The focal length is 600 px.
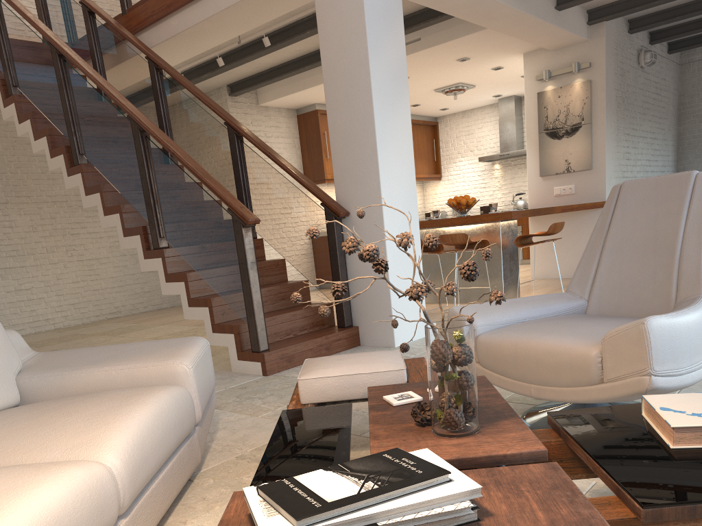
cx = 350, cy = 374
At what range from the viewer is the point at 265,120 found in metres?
8.88

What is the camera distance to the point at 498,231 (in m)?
6.03

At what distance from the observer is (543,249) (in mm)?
7905

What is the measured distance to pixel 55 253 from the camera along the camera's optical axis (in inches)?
325

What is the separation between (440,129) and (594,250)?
957cm

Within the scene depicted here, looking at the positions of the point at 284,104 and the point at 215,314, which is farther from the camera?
the point at 284,104

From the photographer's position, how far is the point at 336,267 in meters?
4.64

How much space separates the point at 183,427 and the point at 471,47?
6.54 meters

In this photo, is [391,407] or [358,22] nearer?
[391,407]

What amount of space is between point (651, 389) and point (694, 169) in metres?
9.27

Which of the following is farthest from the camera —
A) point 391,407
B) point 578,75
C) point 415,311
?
point 578,75

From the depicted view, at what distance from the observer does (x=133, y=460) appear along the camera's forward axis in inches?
67.7

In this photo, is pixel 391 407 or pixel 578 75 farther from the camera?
pixel 578 75

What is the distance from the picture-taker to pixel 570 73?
7166 mm

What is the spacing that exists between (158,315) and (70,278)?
4.23ft

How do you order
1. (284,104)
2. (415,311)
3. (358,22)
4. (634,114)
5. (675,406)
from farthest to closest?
(284,104), (634,114), (415,311), (358,22), (675,406)

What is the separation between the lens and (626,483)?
1.23 m

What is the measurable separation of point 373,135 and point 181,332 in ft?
11.2

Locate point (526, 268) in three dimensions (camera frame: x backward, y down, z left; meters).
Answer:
(-9.63, -1.70, -2.82)

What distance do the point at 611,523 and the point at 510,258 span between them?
5376 mm

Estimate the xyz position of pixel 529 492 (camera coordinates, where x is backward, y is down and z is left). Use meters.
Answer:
(-1.15, 0.23, -0.34)

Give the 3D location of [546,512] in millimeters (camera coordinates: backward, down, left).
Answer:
(-1065, 247, -348)

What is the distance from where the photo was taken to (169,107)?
5550mm
